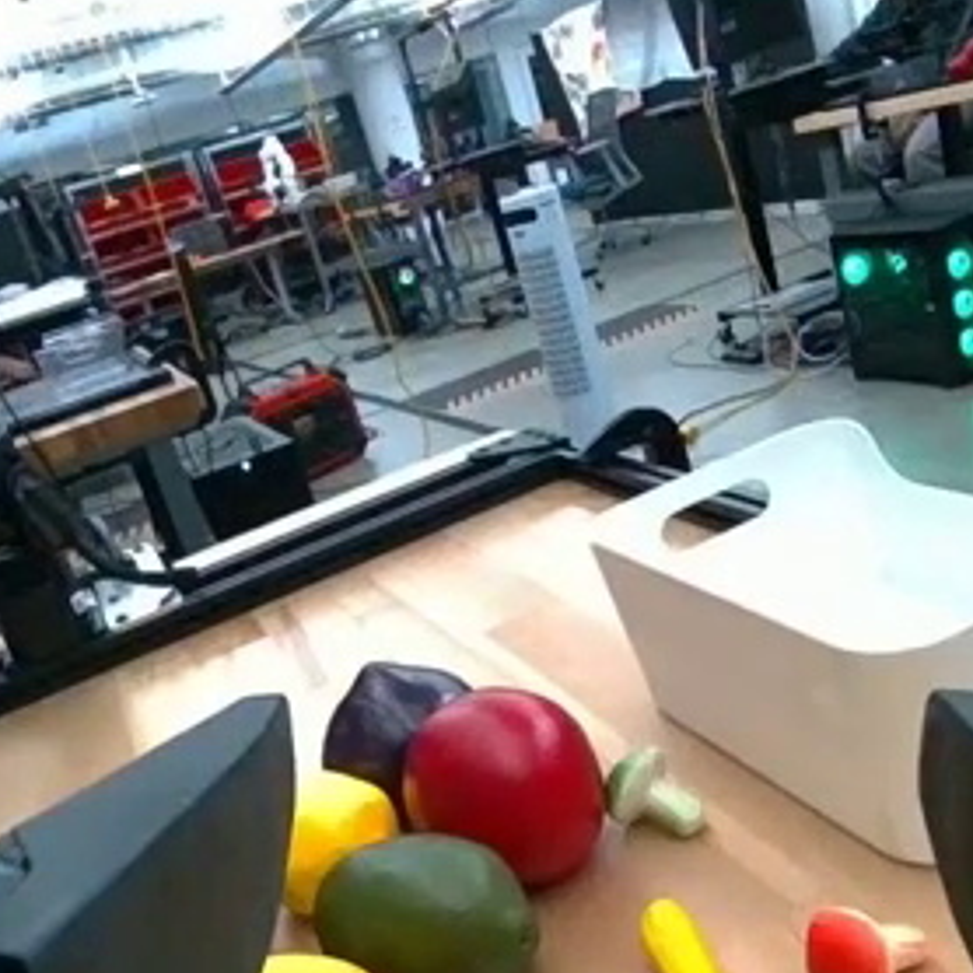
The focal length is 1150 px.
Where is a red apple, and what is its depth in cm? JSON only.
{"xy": [498, 775], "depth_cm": 37.5}
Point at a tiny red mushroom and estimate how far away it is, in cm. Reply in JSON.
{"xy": [866, 950], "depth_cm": 29.7}
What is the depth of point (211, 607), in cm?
77.7
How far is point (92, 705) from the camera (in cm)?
70.3
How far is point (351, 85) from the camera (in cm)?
498.5
